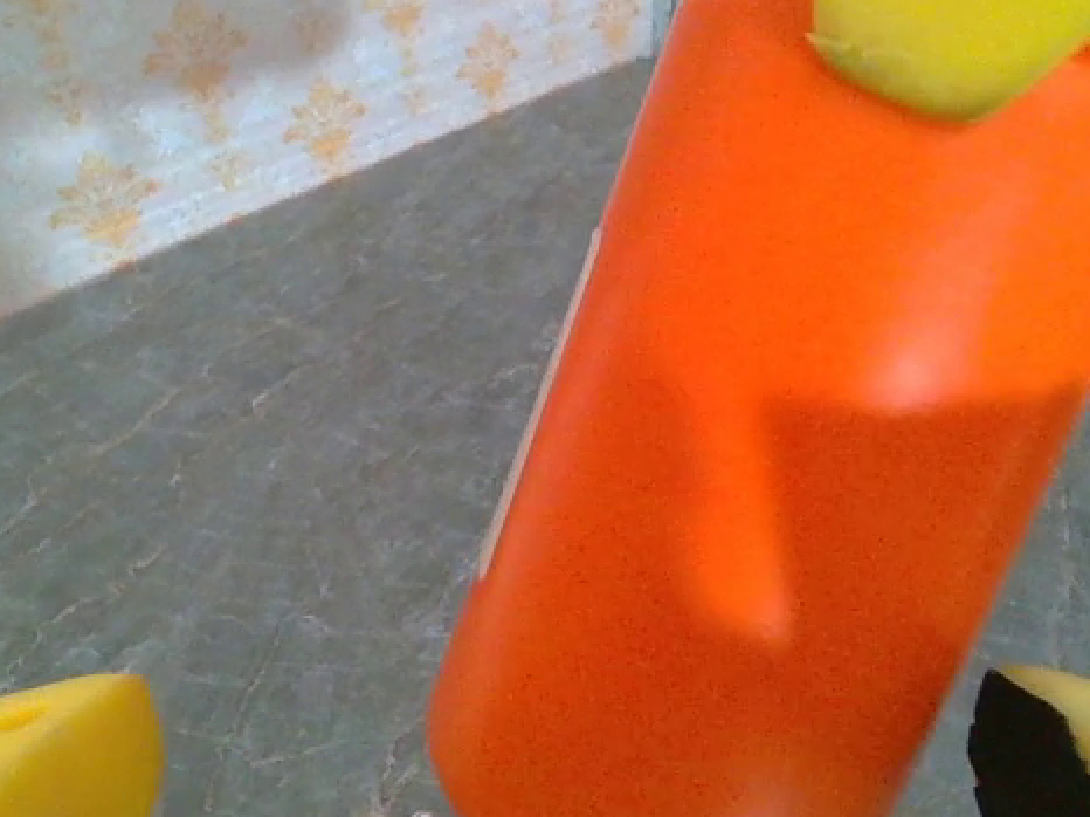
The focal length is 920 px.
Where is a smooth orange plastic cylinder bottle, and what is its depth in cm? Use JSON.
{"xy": [850, 314], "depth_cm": 7.7}
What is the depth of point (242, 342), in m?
0.448
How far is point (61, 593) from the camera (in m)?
0.327
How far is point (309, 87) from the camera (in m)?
0.553
